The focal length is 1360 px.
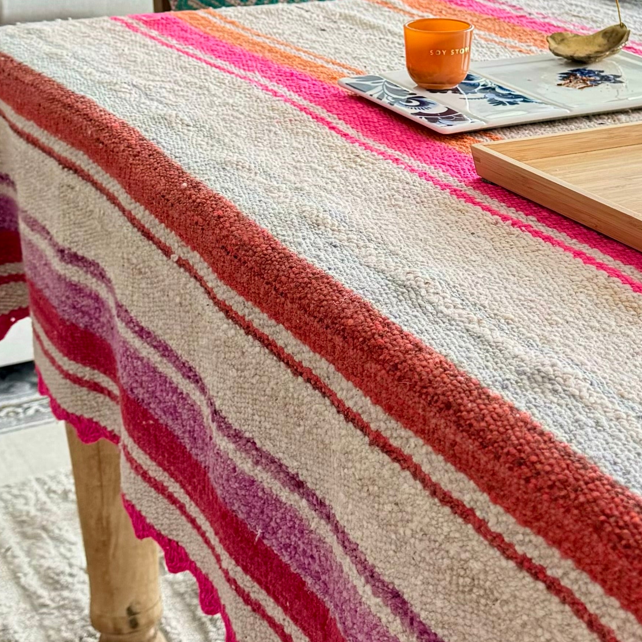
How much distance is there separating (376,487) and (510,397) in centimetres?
8

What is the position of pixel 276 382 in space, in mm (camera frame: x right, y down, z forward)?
(-21, 29, 673)

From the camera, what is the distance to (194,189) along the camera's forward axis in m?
0.79

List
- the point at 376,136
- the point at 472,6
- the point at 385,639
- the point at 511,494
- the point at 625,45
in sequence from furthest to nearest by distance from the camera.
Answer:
the point at 472,6, the point at 625,45, the point at 376,136, the point at 385,639, the point at 511,494

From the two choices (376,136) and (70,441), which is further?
(70,441)

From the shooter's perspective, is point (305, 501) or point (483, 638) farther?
point (305, 501)

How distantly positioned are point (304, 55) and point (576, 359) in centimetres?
58

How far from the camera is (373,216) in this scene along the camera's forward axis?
2.41 ft

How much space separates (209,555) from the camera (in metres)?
0.83

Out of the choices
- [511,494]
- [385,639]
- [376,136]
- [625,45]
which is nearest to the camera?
[511,494]

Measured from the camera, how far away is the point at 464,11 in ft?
4.05

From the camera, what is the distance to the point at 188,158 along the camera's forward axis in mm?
839

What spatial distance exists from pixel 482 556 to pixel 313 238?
0.24 m

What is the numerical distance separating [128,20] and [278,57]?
0.21 m

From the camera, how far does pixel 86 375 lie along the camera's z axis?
102cm

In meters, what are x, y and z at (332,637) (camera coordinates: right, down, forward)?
(0.01, 0.15, 0.67)

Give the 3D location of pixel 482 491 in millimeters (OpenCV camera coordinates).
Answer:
(61, 63, 515)

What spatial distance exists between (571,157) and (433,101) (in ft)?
0.45

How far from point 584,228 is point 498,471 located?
24cm

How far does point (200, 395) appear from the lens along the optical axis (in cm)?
78

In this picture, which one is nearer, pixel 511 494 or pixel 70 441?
pixel 511 494

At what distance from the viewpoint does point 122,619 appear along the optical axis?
4.61ft

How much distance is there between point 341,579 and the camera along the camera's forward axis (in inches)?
25.2
